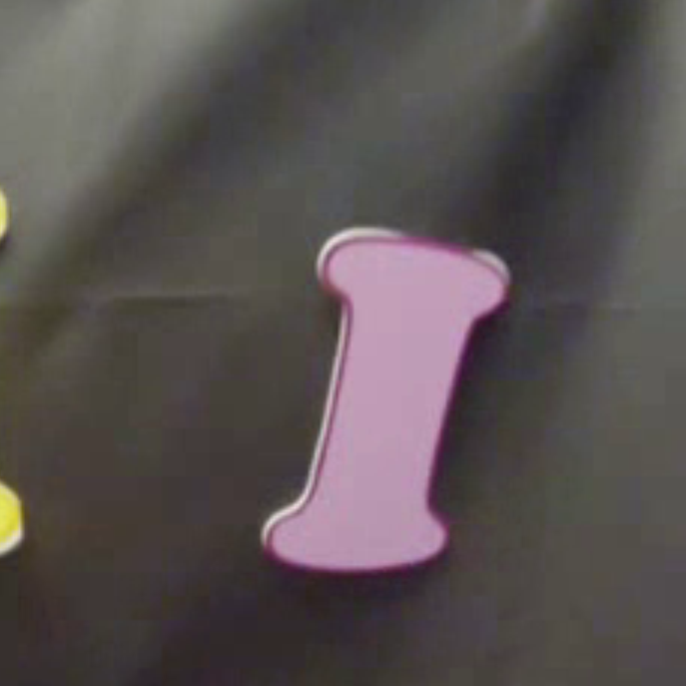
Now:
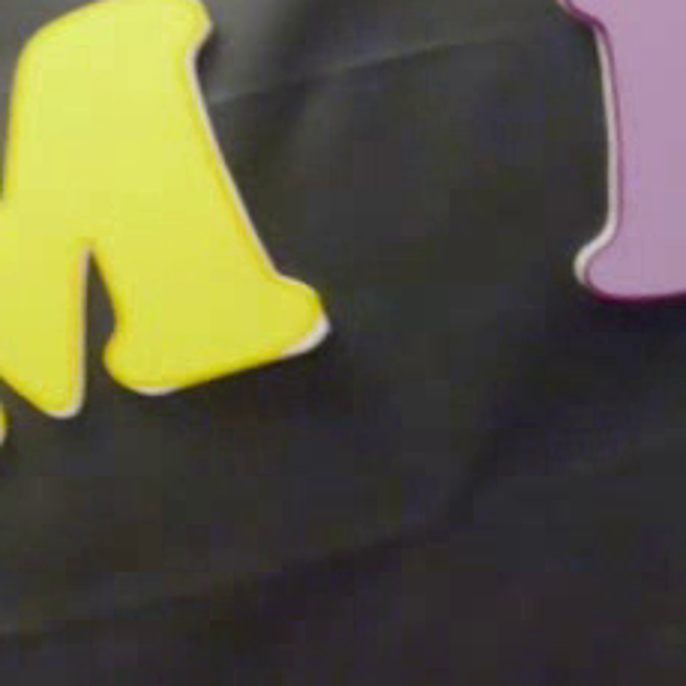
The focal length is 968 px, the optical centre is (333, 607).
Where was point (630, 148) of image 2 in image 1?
[341, 427]
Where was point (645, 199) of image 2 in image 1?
[341, 477]
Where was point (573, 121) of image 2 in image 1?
[299, 390]
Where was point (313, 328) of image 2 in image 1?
[8, 535]
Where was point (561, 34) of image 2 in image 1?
[313, 303]
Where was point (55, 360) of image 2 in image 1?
out of view
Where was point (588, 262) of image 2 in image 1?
[274, 527]
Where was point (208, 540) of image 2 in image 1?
out of view
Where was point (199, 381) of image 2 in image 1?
out of view
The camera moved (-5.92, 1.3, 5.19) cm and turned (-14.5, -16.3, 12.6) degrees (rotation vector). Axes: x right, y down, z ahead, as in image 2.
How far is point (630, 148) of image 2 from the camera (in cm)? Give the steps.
Match in image 1: (341, 427)
Lens distortion: too large to triangulate
Depth by eye ≈ 53.9 cm
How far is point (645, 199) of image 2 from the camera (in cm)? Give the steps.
Match in image 1: (341, 477)
Lens distortion: too large to triangulate
Depth by eye ≈ 55.9 cm
